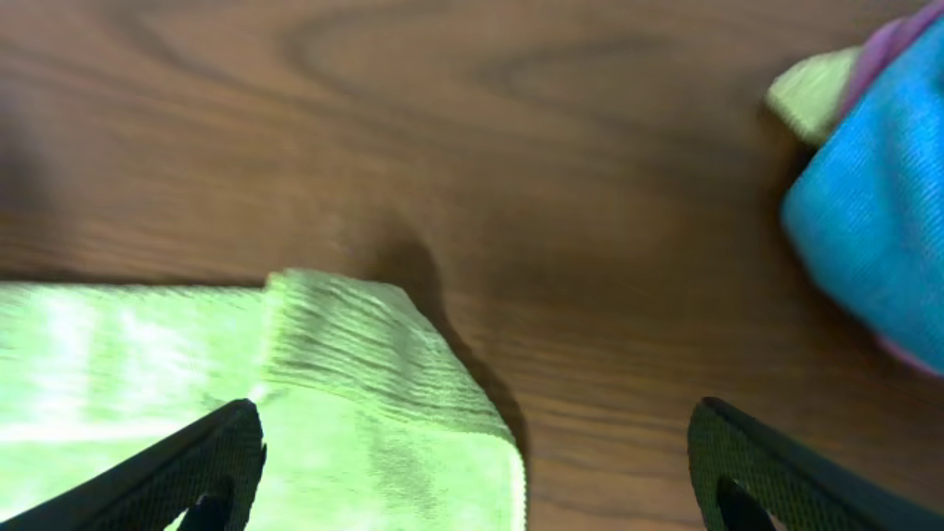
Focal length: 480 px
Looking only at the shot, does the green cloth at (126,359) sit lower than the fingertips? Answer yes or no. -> no
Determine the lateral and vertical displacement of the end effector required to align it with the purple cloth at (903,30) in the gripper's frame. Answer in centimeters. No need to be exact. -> 19 cm to the right; 8 cm up
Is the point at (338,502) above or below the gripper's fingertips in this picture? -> below
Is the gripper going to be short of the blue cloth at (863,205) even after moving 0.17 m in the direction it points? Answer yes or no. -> no
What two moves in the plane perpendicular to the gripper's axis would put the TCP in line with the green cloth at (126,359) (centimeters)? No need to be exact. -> 15 cm to the left; 5 cm down
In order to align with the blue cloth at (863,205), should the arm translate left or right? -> right
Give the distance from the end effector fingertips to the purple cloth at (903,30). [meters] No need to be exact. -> about 0.26 m
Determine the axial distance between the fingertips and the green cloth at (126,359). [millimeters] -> about 95 mm
